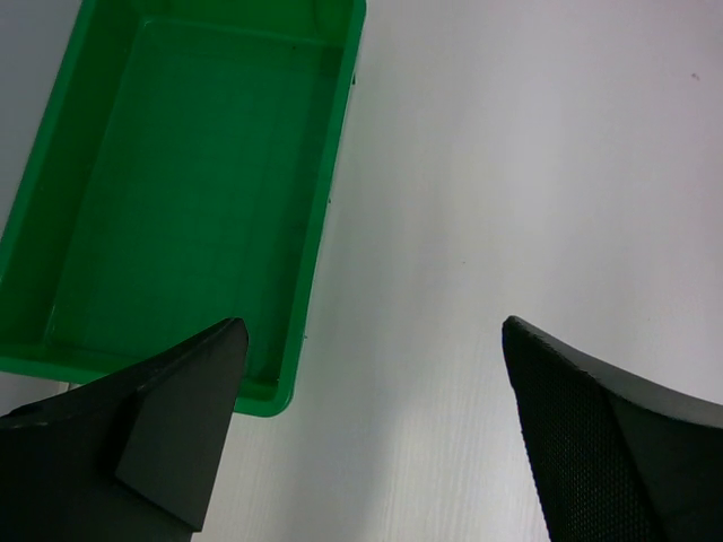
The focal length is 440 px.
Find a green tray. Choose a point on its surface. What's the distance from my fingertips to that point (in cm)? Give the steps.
Where the fingertips would meet: at (370, 328), depth ≈ 14.9 cm
Green tray: at (170, 209), depth ≈ 40.7 cm
Forward = object depth - fingertip depth = 40.7 - 14.9 = 25.8 cm
Right of the fingertips ≈ -18.4 cm
Down from the fingertips ≈ -7.7 cm
Total distance = sqrt(forward^2 + right^2 + down^2) = sqrt(25.8^2 + (-18.4)^2 + (-7.7)^2) = 32.6 cm
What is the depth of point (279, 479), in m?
0.363
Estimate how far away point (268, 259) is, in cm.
39.9
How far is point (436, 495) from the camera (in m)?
0.361
